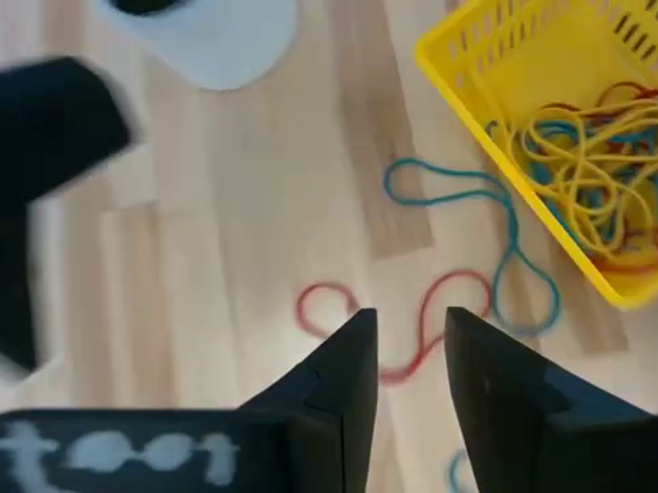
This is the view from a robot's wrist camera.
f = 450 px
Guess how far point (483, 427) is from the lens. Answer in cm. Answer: I'd estimate 7.8 centimeters.
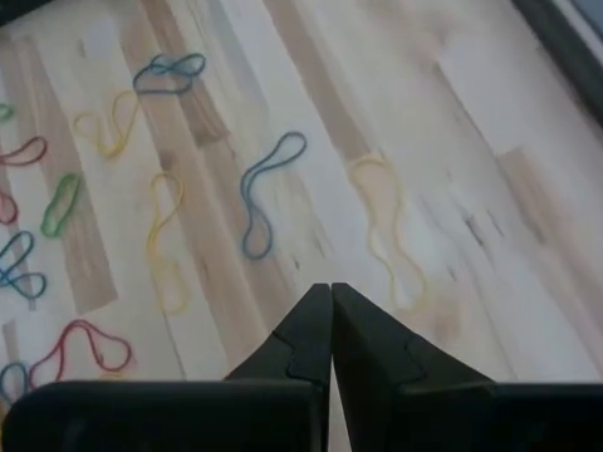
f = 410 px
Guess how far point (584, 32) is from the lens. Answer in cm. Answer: I'd estimate 38.8 centimeters.
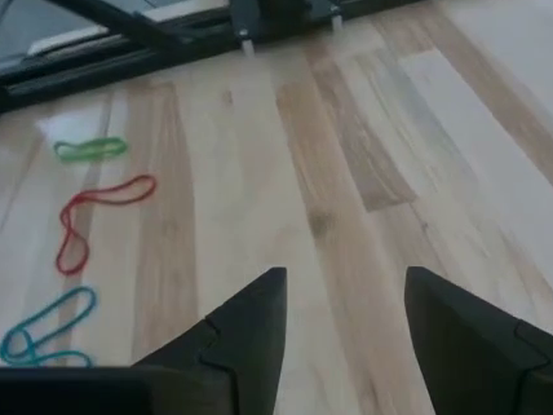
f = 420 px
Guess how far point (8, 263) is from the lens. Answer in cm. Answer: I'd estimate 35.6 centimeters.
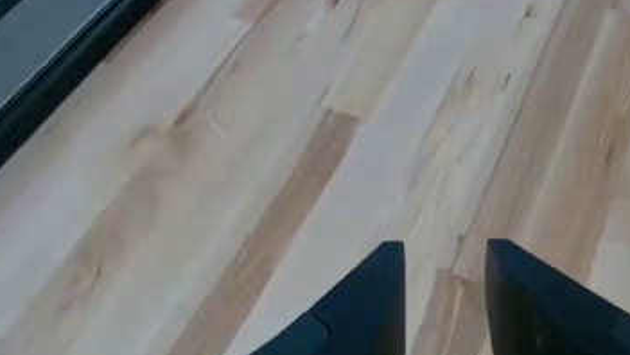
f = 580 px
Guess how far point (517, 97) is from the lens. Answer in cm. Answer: I'd estimate 40.4 centimeters.
